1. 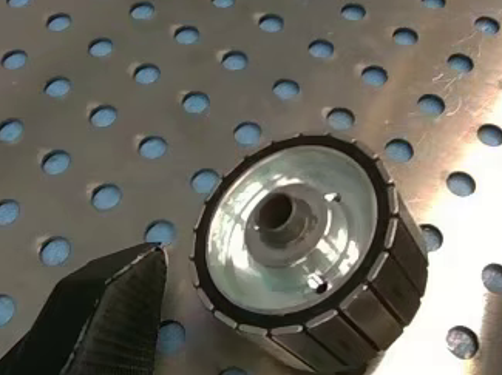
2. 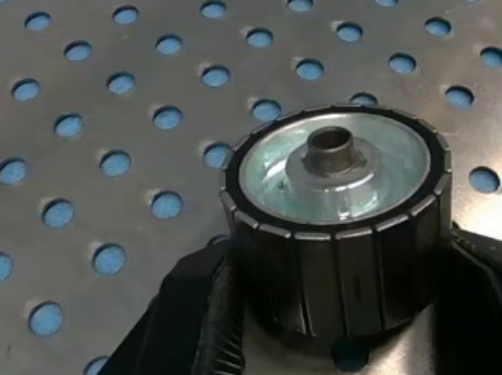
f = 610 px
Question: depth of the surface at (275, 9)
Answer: ~15.8 cm.

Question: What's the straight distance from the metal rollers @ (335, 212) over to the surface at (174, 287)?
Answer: ~2.6 cm.

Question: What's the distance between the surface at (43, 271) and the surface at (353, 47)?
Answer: ~8.7 cm.

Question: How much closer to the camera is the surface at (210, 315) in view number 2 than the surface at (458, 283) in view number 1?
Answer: 3.2 cm.

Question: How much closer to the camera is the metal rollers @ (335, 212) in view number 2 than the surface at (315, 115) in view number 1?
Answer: 5.1 cm.

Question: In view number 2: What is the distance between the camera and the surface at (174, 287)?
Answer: ~8.8 cm.

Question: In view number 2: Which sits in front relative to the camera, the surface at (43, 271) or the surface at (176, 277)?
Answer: The surface at (176, 277).

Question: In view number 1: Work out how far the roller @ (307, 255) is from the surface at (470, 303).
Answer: ~3.8 cm.

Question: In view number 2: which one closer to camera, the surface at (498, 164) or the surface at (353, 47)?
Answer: The surface at (498, 164).

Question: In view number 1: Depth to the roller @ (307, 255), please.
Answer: ~9.7 cm.

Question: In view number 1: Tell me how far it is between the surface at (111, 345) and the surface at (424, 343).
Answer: ~5.9 cm.

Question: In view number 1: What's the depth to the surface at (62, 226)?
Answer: ~13.3 cm.

